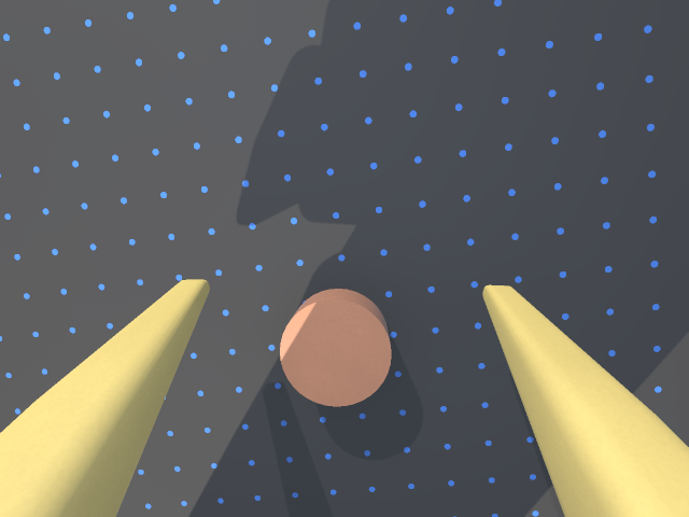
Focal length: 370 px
Prompt: Tell me the distance from the camera to the cap seen at x=336, y=348.
1. 8.6 inches 2. 4.8 inches
Response: 2

Prompt: How far away does point x=491, y=32 sit from the point where this was shot?
1. 0.5 inches 2. 1.1 inches 3. 4.8 inches 4. 2.3 inches
Response: 3

Prompt: Range to point x=297, y=112?
1. 5.1 inches 2. 1.2 inches 3. 1.9 inches 4. 3.1 inches
Response: 1

Prompt: Tell me how far into the scene point x=360, y=223 sits, measured from the camera.
1. 5.2 inches 2. 2.4 inches
Response: 1

Prompt: In this picture, how far from the camera is point x=17, y=113?
1. 1.8 inches 2. 3.1 inches 3. 5.3 inches
Response: 3

Prompt: Depth of point x=68, y=208 from the viewer?
1. 3.1 inches 2. 5.5 inches 3. 1.7 inches
Response: 2

Prompt: what depth is point x=328, y=7 at
1. 1.6 inches 2. 2.8 inches 3. 4.9 inches 4. 0.9 inches
Response: 3

Prompt: How far is point x=221, y=201 from where the picture was taken?
1. 18.8 inches 2. 10.0 inches 3. 5.3 inches 4. 2.8 inches
Response: 3

